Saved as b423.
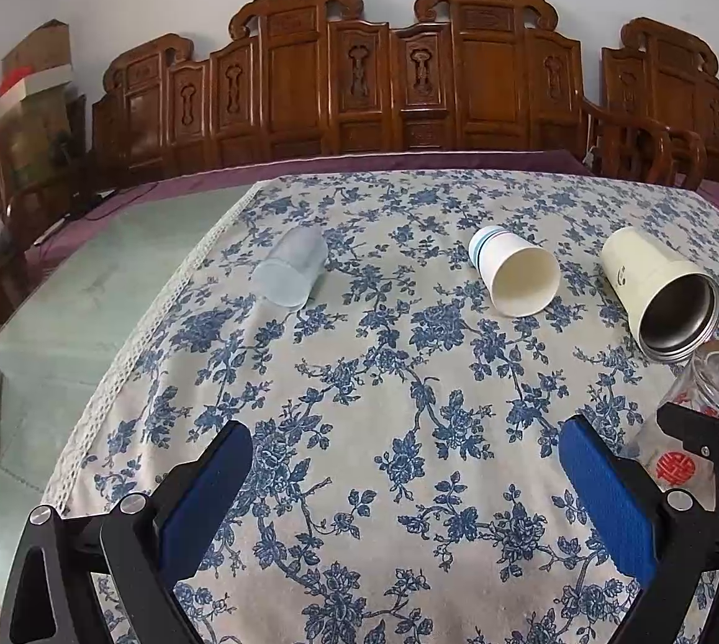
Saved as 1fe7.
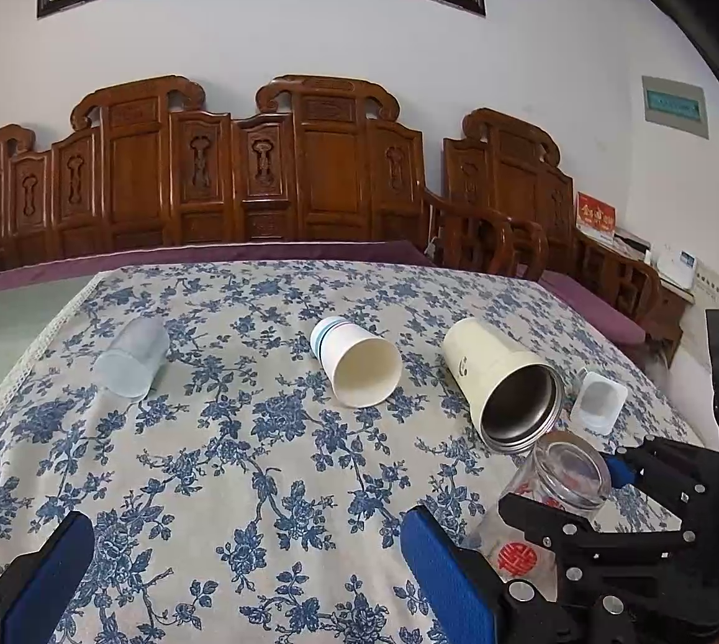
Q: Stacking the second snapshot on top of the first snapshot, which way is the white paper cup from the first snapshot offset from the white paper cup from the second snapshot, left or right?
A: Right
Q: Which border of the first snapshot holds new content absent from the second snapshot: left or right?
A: Left
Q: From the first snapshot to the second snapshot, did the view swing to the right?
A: Yes
